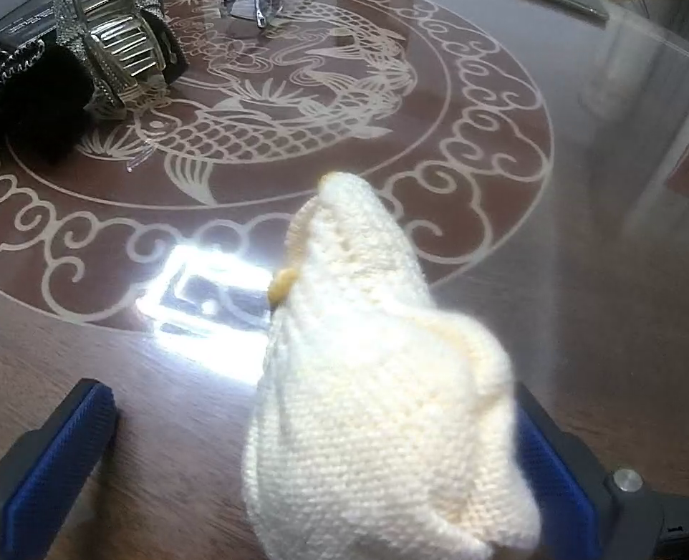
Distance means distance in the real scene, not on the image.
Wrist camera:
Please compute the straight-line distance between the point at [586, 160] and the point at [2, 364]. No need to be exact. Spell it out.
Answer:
Two hundred seventy-one millimetres.
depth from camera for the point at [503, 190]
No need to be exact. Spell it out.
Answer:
One hundred seventy-eight millimetres.
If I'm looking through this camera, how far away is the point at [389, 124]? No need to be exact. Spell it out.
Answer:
One hundred ninety-five millimetres.
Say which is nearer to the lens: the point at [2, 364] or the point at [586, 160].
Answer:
The point at [2, 364].
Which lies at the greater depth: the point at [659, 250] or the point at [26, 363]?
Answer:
The point at [659, 250].
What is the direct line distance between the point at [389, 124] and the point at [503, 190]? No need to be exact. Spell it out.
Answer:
Sixty-one millimetres.
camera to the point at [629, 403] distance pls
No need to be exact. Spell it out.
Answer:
One hundred twenty-seven millimetres.
